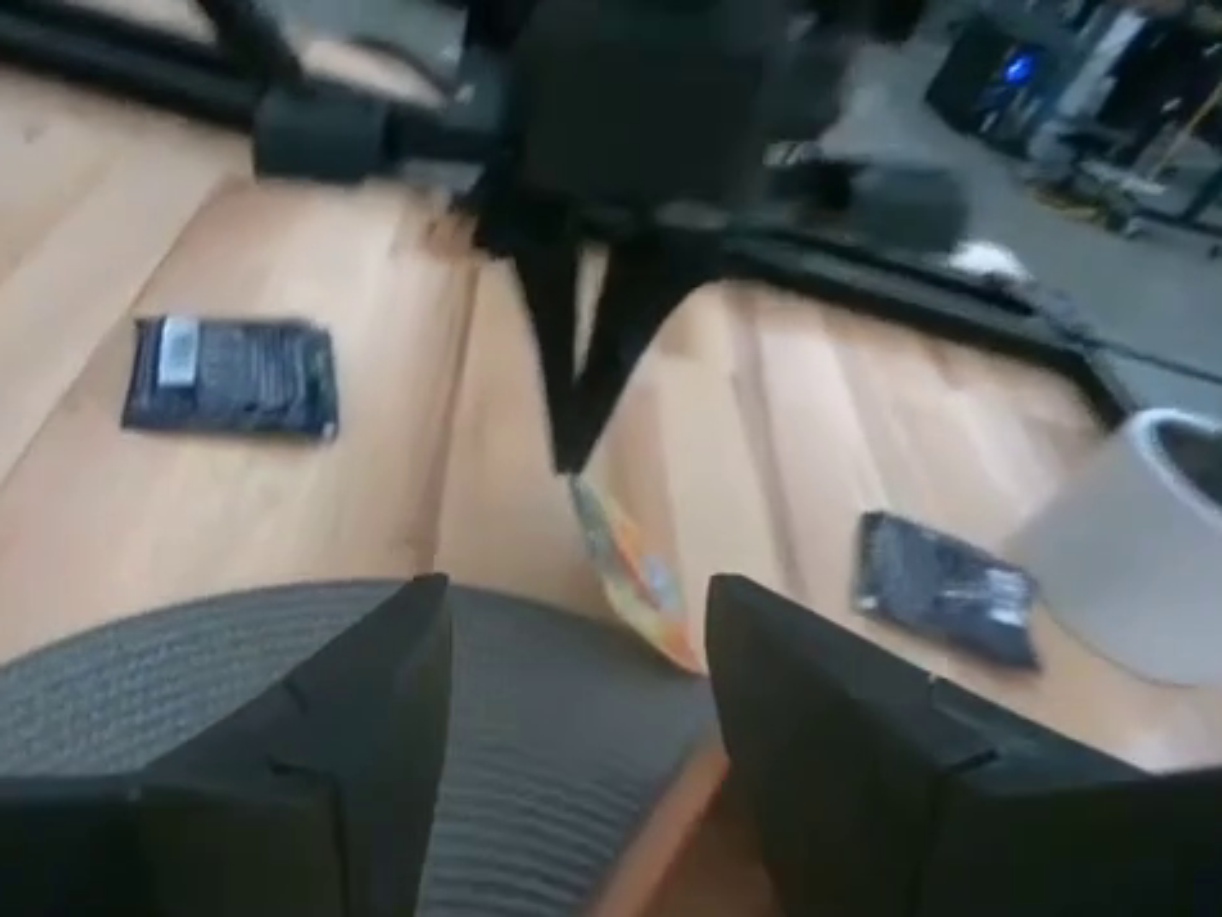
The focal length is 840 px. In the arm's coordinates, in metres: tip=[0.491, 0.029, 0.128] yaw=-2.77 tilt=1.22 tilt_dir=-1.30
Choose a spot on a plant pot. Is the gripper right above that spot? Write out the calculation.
Plant pot: pixel (1174, 589)
Spot straight below the gripper: below the image
Error right in the image ≈ 0.273 m
Error up in the image ≈ 0.137 m
Image right, in the arm's axes = (cos(yaw), sin(yaw)) = (cos(-2.77), sin(-2.77)) = (-0.932, -0.363)
Image up, in the arm's axes = (-sin(yaw), cos(yaw)) = (0.363, -0.932)
Move = error right × image right + error up × image up = 0.273 × (-0.932, -0.363) + 0.137 × (0.363, -0.932) = (-0.205, -0.227) m
New position = tip + move = (0.491, 0.029) + (-0.205, -0.227) = (0.286, -0.198) m
Length of the move = √((-0.205)² + (-0.227)²) = 0.306 m
Lined up (within 0.02 m)? 0.306 ≥ 0.02, so no
